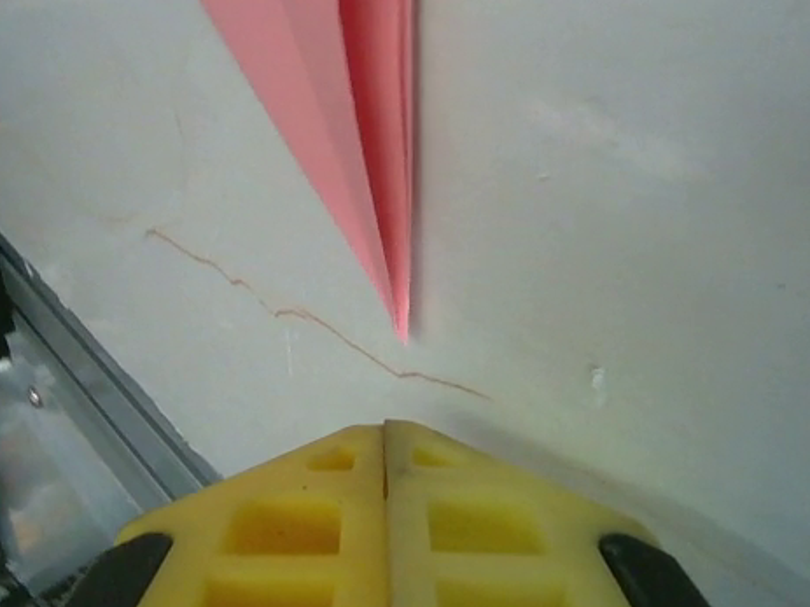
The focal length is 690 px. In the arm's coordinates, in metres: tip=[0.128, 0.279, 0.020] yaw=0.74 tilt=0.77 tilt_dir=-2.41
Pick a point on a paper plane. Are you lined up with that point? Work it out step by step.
Paper plane: at (335, 21)
Going straight down, the gripper lands at: (442, 415)
Gap right in the image: about -0.019 m
Gap up in the image: about 0.054 m
Image right, in the arm's axes = (cos(yaw), sin(yaw)) = (cos(0.74), sin(0.74)) = (0.738, 0.674)
Image up, in the arm's axes = (-sin(yaw), cos(yaw)) = (-0.674, 0.738)
Move = gap right * image right + gap up * image up = -0.019 * (0.738, 0.674) + 0.054 * (-0.674, 0.738) = (-0.050, 0.027) m
New position = tip + move = (0.128, 0.279) + (-0.050, 0.027) = (0.078, 0.306) m
Length of the move = sqrt((-0.050)^2 + 0.027^2) = 0.057 m
Lined up (within 0.02 m)? 0.057 >= 0.02, so no
